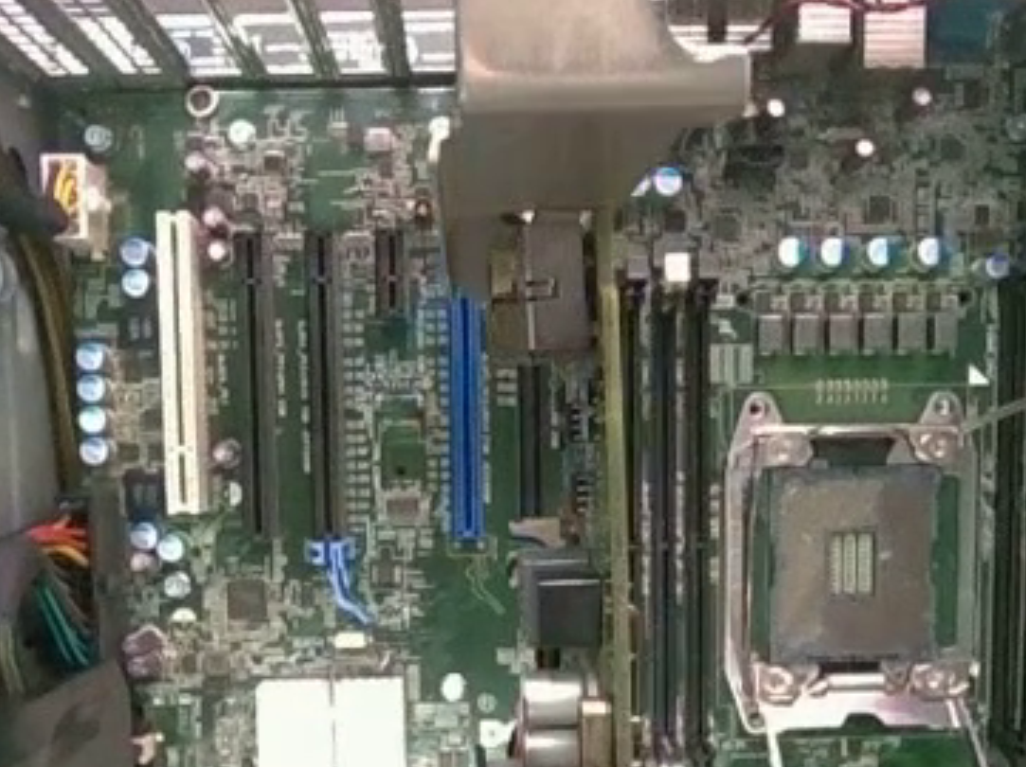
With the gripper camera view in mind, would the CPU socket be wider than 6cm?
yep

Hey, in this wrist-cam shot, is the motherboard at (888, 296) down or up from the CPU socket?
up

